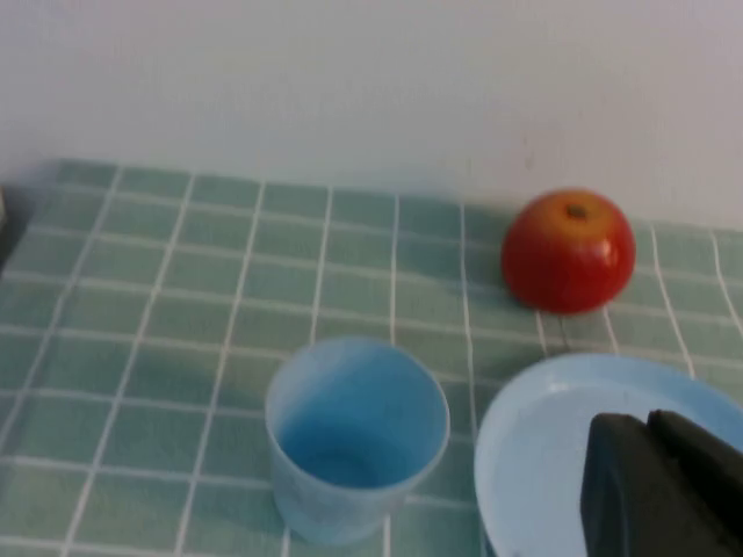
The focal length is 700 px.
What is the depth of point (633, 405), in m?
0.420
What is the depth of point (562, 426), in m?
0.403
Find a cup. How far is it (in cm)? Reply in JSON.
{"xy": [358, 435], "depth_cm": 35.7}
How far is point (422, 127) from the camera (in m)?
0.488
